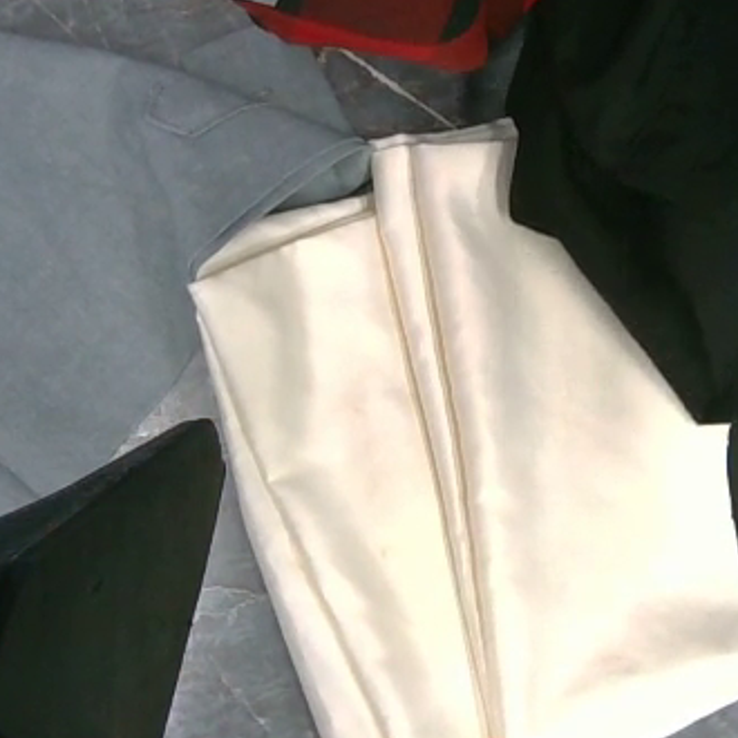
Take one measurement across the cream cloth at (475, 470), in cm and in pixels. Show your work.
Actual size ≈ 16.7 cm
Endpoints: (255, 547), (675, 402)
Size in the image = √((675 − 255)² + (547 − 402)²) = 444 px
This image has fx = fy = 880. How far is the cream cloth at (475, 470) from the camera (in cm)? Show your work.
Distance = focal length × actual size / size in the image = 880 × 16.7 / 444 = 33.1 cm
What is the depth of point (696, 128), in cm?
29.8
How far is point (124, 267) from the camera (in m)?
0.31
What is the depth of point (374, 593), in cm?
31.2
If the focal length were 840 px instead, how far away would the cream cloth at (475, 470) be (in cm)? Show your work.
Distance = focal length × actual size / size in the image = 840 × 16.7 / 444 = 31.6 cm
